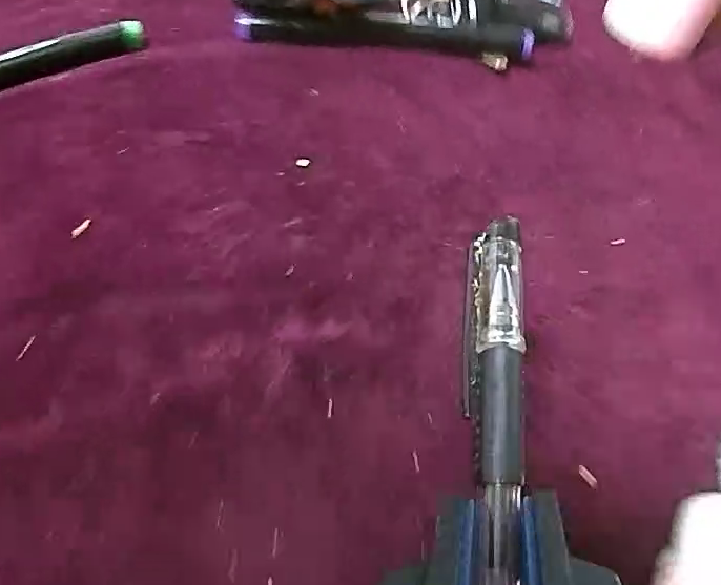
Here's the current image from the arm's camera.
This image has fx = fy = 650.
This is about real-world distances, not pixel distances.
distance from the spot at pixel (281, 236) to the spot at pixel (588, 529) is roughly 0.137 m
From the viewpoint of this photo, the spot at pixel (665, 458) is 0.188 m away.
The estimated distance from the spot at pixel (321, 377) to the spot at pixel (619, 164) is 0.180 m.
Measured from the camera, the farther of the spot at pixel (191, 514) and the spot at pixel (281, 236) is the spot at pixel (281, 236).
